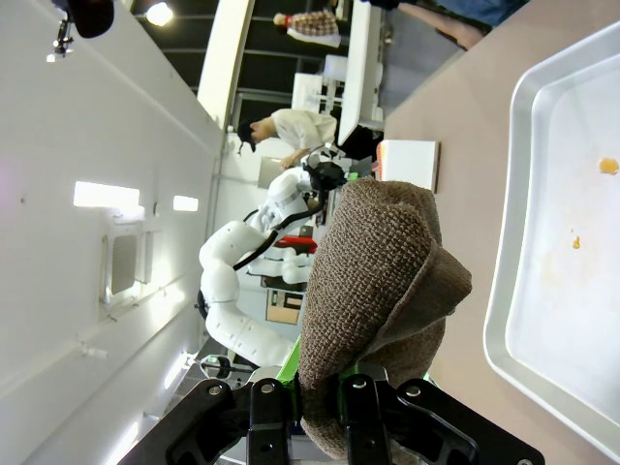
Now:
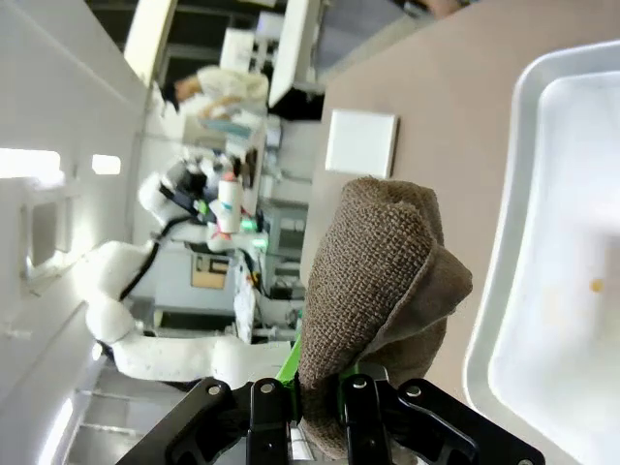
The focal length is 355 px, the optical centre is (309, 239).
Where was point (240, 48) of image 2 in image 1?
[310, 91]
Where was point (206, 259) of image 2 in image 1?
[281, 293]
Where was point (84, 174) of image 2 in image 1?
[164, 211]
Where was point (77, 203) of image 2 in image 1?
[156, 238]
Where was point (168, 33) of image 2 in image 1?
[238, 76]
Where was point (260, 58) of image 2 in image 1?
[329, 100]
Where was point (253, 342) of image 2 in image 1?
hidden
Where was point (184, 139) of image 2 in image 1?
[260, 181]
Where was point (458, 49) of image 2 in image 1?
[478, 78]
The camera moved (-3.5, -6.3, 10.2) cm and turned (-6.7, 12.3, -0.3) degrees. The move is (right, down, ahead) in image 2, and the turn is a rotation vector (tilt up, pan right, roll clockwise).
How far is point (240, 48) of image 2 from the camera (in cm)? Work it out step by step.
In image 1: (310, 91)
Lens distortion: too large to triangulate
Estimated depth ≈ 437.6 cm
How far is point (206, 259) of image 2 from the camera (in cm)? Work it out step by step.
In image 1: (281, 293)
Lens distortion: small
Corrected for the turn = (281, 293) rotated by (6.7, -12.3, 0.3) degrees = (202, 252)
Shift in y = 252 - 259 = -7 px, too small to triangulate
Estimated depth ≈ 303.6 cm
